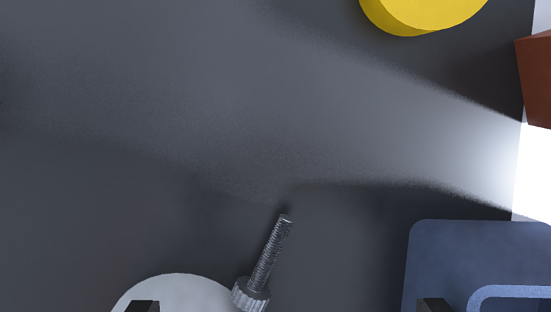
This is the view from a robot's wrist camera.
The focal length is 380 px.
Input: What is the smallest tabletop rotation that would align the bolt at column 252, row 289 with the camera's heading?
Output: roughly 23 degrees
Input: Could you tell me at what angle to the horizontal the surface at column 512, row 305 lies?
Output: roughly 0 degrees
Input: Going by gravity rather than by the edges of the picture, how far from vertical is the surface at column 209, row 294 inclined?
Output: roughly 0 degrees
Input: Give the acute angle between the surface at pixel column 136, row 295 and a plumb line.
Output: roughly 0 degrees
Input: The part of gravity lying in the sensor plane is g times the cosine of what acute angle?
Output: roughly 77 degrees
